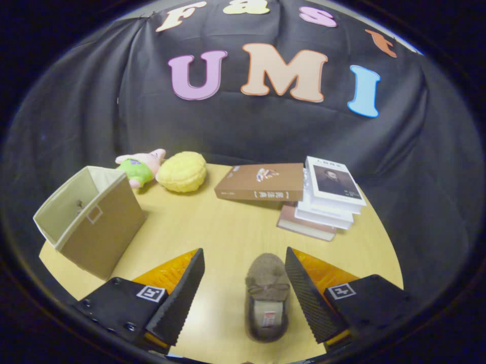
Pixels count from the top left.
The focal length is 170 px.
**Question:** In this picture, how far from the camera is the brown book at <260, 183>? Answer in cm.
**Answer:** about 47.6 centimeters

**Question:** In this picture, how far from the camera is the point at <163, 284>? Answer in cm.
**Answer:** about 7.5 centimeters

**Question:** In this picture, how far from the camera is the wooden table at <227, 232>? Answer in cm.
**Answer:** about 40.6 centimeters

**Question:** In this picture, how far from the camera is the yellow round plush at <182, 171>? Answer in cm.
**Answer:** about 48.8 centimeters

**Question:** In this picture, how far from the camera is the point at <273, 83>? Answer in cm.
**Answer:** about 57.6 centimeters

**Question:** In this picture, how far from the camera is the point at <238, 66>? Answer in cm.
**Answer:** about 55.5 centimeters

